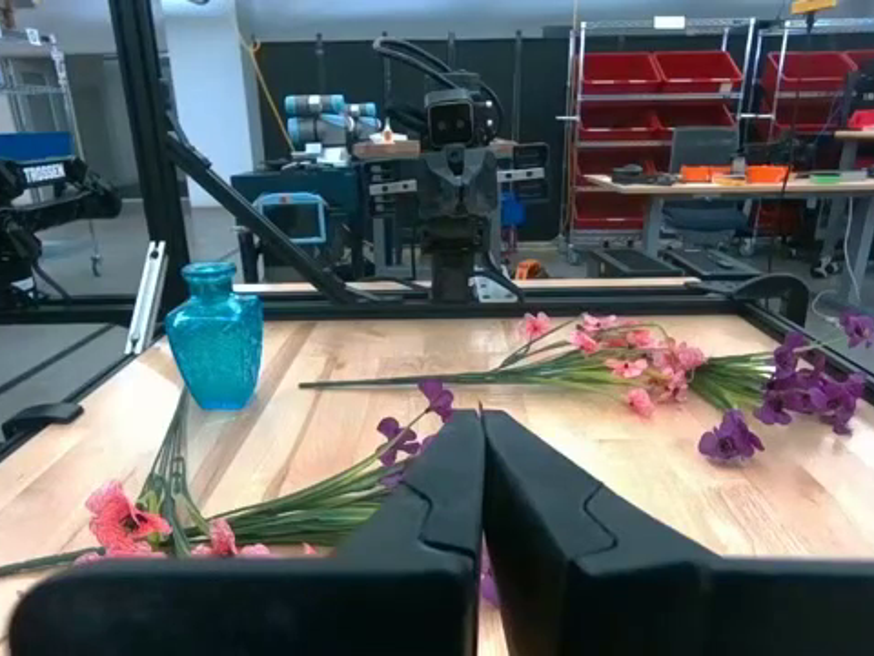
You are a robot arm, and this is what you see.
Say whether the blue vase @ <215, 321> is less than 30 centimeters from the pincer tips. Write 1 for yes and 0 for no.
0
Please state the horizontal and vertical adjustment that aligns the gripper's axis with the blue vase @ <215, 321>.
left 19.0 centimeters, then down 11.1 centimeters
